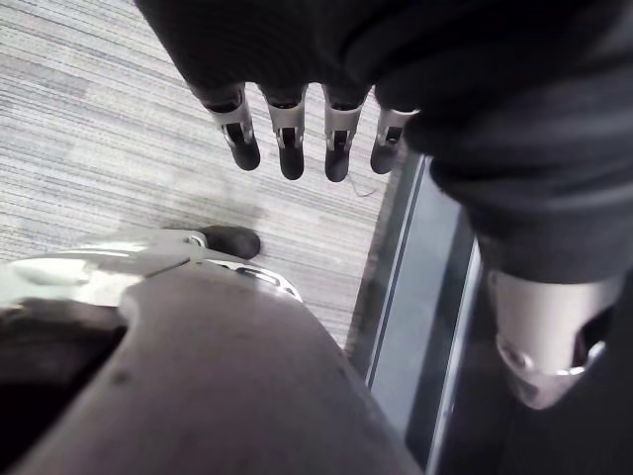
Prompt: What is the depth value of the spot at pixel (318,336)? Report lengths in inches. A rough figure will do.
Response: 5 inches

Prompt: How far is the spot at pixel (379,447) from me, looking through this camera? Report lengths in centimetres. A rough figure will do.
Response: 8 centimetres

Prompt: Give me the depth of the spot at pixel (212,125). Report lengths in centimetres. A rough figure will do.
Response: 53 centimetres

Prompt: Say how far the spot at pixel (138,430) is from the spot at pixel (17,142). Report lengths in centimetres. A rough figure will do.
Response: 65 centimetres

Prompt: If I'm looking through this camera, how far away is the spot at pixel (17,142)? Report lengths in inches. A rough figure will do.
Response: 18 inches

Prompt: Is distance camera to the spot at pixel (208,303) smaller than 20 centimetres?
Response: yes

